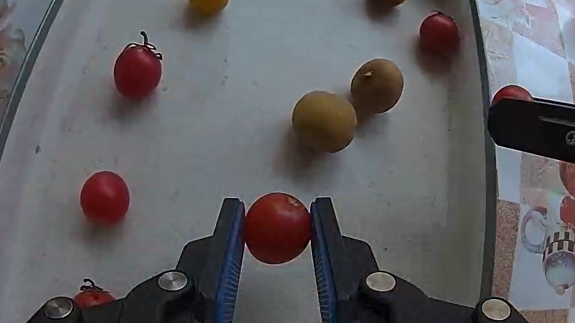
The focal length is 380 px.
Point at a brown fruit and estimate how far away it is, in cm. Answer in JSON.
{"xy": [377, 81], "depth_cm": 16.6}
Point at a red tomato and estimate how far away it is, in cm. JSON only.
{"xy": [279, 222], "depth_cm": 11.2}
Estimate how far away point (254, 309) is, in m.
0.143
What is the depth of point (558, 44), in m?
0.246
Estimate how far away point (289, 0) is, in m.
0.202
